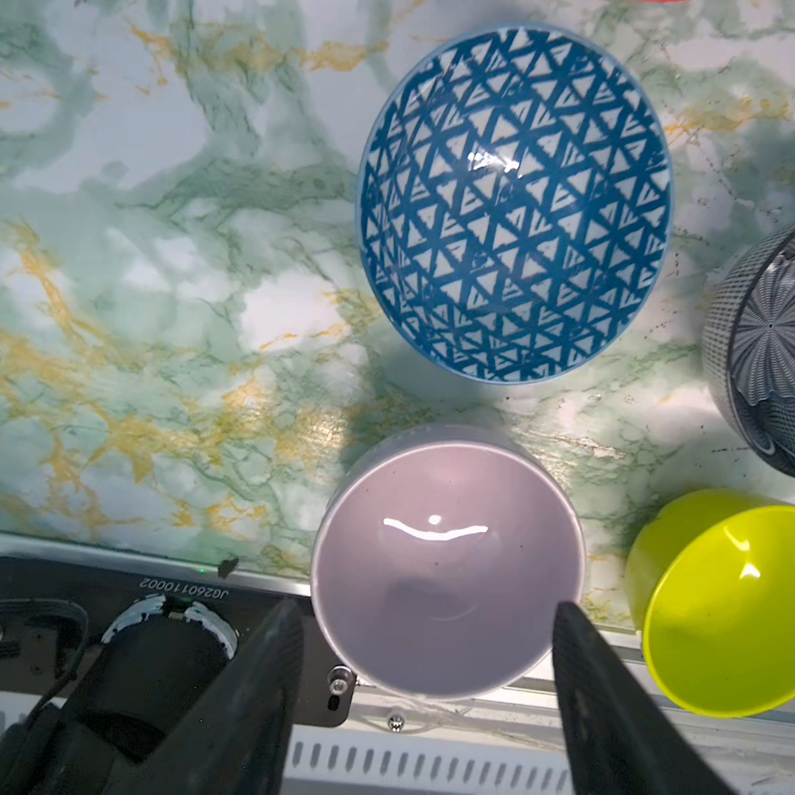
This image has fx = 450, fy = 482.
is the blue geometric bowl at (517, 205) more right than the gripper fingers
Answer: yep
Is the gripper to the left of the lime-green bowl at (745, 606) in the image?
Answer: yep
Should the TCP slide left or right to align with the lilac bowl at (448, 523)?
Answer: right
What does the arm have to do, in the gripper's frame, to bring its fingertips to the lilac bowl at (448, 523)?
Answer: 0.017m right / 0.094m down / 0.125m forward
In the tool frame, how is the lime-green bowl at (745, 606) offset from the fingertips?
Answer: 0.192m right / 0.144m down / 0.113m forward
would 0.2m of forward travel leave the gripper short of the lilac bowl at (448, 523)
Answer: nope
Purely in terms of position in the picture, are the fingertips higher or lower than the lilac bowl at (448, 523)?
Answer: lower
